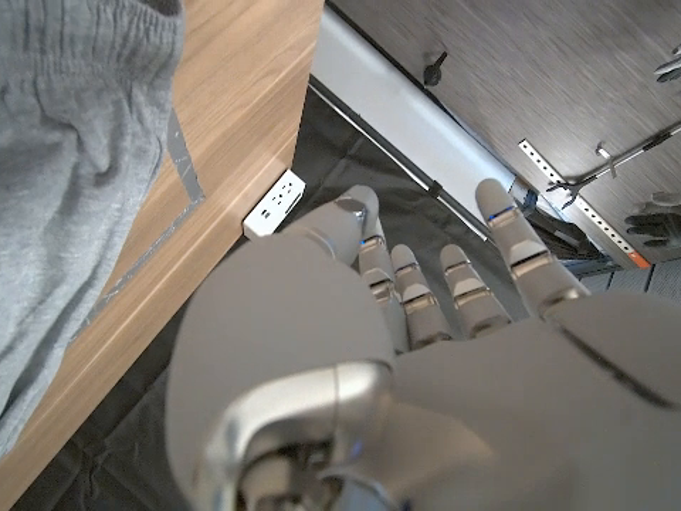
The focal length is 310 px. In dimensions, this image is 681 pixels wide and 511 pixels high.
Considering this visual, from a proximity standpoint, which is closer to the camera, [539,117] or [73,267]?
[73,267]

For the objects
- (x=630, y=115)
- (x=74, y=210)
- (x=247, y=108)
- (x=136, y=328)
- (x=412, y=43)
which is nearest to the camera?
(x=74, y=210)

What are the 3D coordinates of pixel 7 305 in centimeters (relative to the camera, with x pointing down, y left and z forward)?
(2.4, 16.7, 15.8)

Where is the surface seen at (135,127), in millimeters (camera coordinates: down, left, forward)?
(-66, 115, 181)

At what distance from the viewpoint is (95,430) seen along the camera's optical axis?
518mm

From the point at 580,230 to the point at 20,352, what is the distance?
174.3cm

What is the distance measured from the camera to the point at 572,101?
3.735ft

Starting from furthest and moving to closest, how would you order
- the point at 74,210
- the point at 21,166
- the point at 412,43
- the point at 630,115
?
the point at 412,43, the point at 630,115, the point at 74,210, the point at 21,166

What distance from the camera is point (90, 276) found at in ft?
0.747

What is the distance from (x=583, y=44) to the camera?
1.040m

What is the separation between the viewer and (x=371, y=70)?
147.8cm

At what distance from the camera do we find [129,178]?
0.624 feet

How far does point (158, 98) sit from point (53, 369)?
0.708ft

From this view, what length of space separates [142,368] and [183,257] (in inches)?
9.49

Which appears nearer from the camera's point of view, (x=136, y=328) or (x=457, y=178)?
(x=136, y=328)

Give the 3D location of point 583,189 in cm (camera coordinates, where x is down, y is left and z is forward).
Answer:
(-24.3, -98.7, 127.6)

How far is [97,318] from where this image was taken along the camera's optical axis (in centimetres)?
34.7

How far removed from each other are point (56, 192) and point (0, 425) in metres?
0.213

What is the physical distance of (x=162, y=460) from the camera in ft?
1.732

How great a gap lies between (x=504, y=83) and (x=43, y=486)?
5.366 feet

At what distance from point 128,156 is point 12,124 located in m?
0.049

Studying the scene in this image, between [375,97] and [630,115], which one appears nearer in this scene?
[630,115]

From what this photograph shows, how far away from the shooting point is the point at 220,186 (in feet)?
1.388
